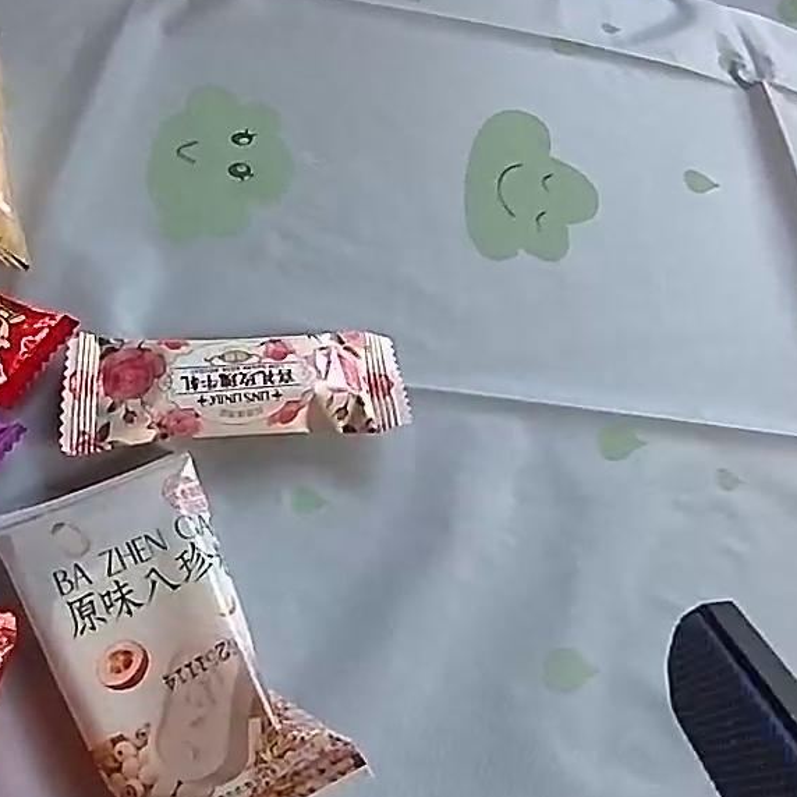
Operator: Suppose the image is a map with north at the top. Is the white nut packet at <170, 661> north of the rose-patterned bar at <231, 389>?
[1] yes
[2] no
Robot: 2
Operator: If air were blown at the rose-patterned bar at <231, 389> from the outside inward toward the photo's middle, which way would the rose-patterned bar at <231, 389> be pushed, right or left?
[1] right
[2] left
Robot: 1
